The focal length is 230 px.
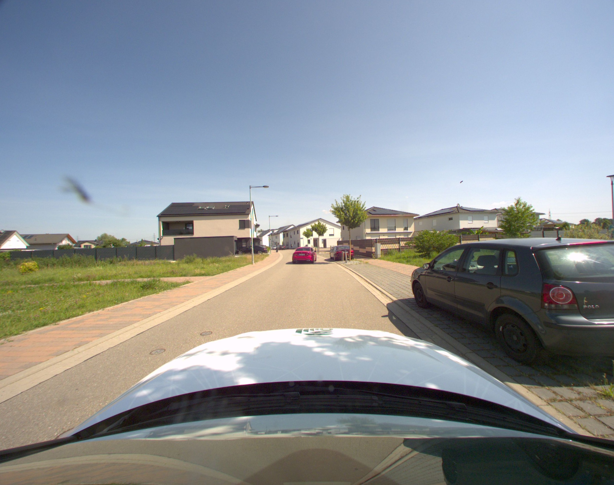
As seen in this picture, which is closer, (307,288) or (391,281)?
(307,288)

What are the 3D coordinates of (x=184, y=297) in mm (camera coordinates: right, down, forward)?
(-3730, 1643, 6759)

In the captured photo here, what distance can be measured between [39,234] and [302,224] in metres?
85.5

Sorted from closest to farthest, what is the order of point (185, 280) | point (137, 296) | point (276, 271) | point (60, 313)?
1. point (60, 313)
2. point (137, 296)
3. point (185, 280)
4. point (276, 271)

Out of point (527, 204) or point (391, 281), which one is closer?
point (391, 281)

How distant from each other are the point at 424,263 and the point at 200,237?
119 ft

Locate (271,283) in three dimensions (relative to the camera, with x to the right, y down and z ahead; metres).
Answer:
(-1.59, 1.67, 9.18)

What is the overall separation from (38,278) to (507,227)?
30.7 meters

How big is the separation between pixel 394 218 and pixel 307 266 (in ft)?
91.8

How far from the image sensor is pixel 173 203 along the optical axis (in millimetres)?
39418

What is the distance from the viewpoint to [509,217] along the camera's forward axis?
19.1 meters

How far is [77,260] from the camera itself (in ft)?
95.1

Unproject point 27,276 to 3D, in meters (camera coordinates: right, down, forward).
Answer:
(-16.02, 1.97, 12.95)

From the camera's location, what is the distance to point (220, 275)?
39.2 feet

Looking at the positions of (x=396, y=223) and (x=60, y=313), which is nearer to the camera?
(x=60, y=313)

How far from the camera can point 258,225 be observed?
53145mm

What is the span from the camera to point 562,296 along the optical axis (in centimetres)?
247

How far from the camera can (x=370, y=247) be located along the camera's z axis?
73.4 ft

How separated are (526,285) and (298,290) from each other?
6049 mm

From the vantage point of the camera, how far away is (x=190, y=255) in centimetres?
3152

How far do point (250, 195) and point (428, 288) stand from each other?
16.8 metres

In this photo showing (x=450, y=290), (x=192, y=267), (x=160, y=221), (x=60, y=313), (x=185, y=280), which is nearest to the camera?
(x=450, y=290)

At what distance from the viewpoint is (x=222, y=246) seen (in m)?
33.4
